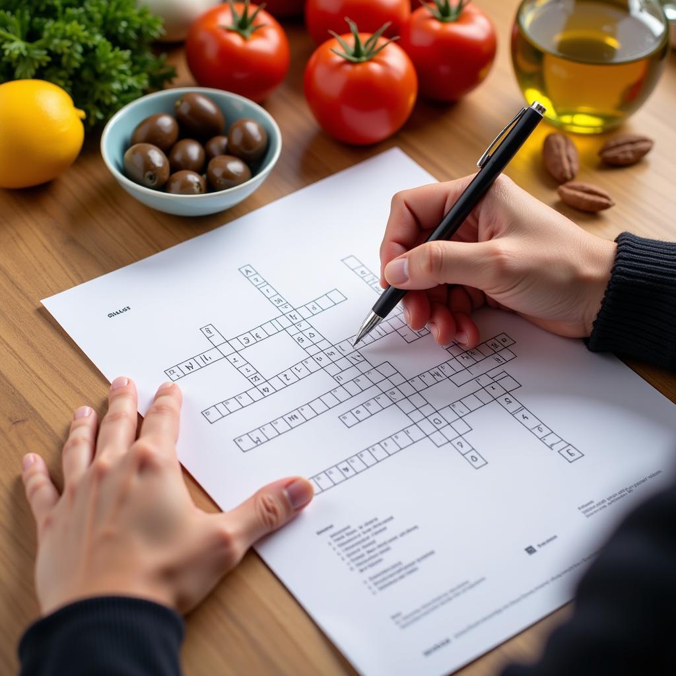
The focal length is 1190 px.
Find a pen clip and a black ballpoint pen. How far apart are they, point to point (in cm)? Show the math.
Pen clip: at (498, 138), depth ≈ 60.5 cm
Black ballpoint pen: at (466, 200), depth ≈ 61.2 cm
Gap across the image ≈ 3.5 cm
Depth gap = 61.2 - 60.5 = 0.7 cm
Straight-line distance = sqrt(gap across the image^2 + depth gap^2) = sqrt(3.5^2 + 0.7^2) = 3.6 cm
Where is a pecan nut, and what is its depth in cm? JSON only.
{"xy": [585, 197], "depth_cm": 67.9}
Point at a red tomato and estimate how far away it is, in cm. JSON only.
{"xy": [361, 91], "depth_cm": 68.1}
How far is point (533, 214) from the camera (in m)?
0.614
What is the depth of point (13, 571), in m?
0.531
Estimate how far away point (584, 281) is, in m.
0.608
